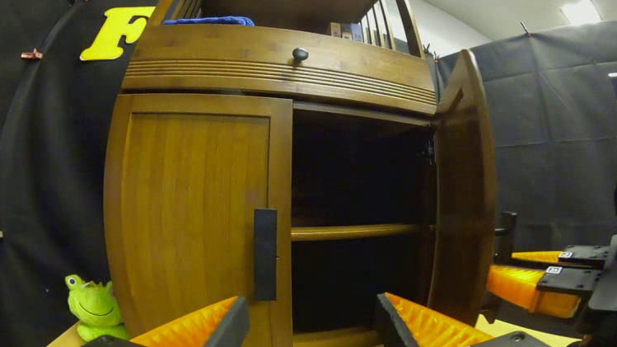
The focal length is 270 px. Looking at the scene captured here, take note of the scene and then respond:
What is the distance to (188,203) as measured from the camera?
0.331 m

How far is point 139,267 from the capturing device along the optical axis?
0.296 metres

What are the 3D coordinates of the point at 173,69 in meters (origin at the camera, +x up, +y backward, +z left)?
(0.185, -0.343, 0.211)

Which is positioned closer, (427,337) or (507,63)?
(427,337)

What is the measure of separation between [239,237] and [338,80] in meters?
0.321

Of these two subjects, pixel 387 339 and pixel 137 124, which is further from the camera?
pixel 137 124

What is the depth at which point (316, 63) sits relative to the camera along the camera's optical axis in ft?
1.346

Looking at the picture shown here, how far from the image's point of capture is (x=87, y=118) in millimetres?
607

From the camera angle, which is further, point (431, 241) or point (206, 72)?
point (431, 241)

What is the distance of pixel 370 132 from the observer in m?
0.560

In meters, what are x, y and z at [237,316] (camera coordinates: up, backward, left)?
(-0.089, -0.122, 0.039)

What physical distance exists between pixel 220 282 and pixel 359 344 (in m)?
0.335

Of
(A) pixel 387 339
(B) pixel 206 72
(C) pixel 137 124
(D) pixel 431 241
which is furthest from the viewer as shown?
(D) pixel 431 241

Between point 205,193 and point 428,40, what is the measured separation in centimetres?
191.5

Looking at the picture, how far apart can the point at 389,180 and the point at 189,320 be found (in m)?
0.579

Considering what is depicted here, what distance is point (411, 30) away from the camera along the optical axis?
1.666ft

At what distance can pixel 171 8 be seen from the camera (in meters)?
0.756

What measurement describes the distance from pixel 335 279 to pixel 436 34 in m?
2.039

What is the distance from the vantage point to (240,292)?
33.5 centimetres

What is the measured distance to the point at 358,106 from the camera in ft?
1.428

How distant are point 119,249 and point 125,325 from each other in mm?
152

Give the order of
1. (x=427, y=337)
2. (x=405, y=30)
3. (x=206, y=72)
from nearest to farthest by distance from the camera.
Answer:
(x=427, y=337), (x=206, y=72), (x=405, y=30)

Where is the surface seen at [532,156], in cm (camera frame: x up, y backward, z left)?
(8.7, -82.0, -95.4)
